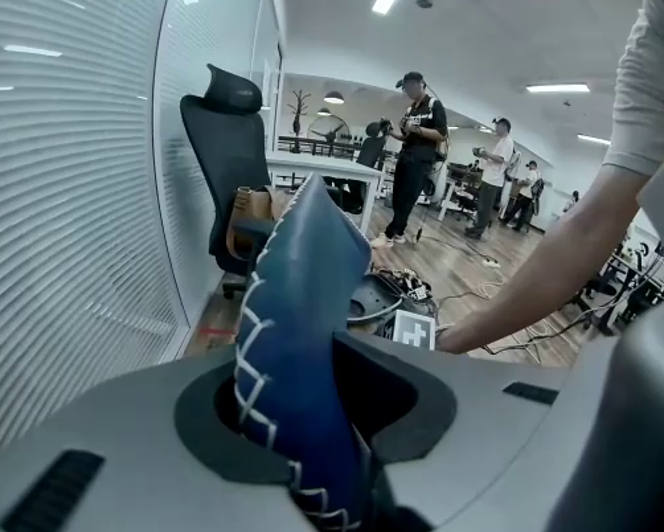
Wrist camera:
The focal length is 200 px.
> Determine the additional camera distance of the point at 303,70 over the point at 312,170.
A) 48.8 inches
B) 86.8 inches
A
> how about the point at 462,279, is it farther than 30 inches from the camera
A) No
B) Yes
B
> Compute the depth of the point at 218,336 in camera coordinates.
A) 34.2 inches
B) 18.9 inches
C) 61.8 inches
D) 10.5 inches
A
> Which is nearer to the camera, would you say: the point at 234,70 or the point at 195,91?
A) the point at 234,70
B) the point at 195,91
B
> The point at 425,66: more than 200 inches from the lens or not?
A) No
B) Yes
A
